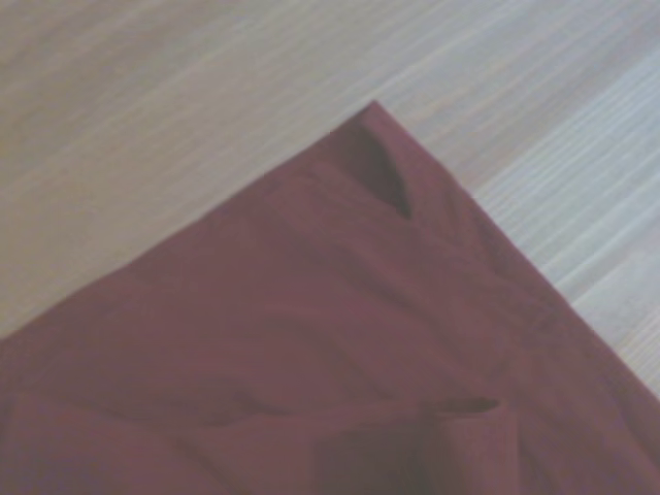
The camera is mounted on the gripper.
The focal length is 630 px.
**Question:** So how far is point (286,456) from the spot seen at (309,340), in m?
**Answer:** 0.038m

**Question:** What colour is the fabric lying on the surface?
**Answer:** The fabric is a dark, muted red, close to maroon.

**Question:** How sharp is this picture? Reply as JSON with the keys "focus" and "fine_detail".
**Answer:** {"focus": "soft", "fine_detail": "low"}

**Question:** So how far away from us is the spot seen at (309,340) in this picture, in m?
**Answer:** 0.182m

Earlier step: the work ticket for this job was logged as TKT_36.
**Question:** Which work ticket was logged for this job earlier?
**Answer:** The work ticket logged earlier was TKT_36.

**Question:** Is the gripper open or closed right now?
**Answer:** Can't tell, no gripper is visible.

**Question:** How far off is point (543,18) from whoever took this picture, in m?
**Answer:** 0.209m

